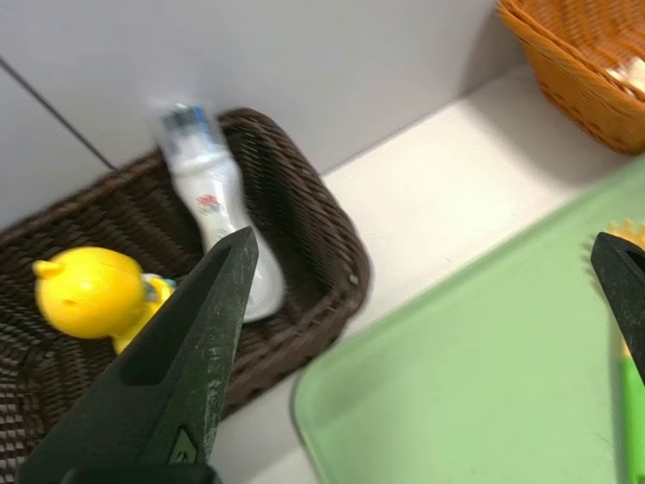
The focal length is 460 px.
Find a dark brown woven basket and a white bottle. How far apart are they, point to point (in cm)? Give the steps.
Dark brown woven basket: at (322, 234), depth ≈ 29.0 cm
White bottle: at (210, 191), depth ≈ 30.1 cm
Offset in the image plane ≈ 8.1 cm
Depth offset = 30.1 - 29.0 = 1.1 cm
Straight-line distance = √(offset in the image plane² + depth offset²) = √(8.1² + 1.1²) = 8.2 cm
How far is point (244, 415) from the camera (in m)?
0.330
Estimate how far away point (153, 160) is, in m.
0.329
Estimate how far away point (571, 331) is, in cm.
31.1
